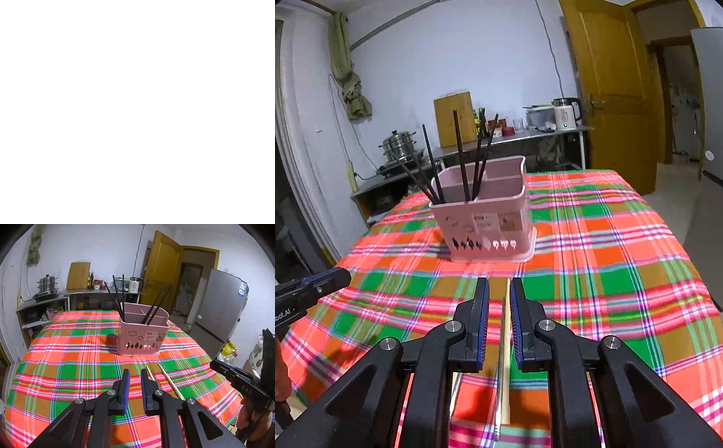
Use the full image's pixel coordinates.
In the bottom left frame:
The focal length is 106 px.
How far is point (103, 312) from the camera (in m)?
0.61
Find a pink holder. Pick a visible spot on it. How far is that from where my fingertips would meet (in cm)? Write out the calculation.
Where the fingertips would meet: pixel (135, 372), depth ≈ 13.1 cm
Pink holder: pixel (143, 334), depth ≈ 30.1 cm
Ahead = object depth − fingertip depth = 30.1 − 13.1 = 17.0 cm
Right of the fingertips ≈ 1.9 cm
Down from the fingertips ≈ -6.3 cm
Total distance = √(ahead² + right² + down²) = √(17.0² + 1.9² + (-6.3)²) = 18.2 cm
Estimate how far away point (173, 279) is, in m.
1.74
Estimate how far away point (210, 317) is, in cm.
99.4
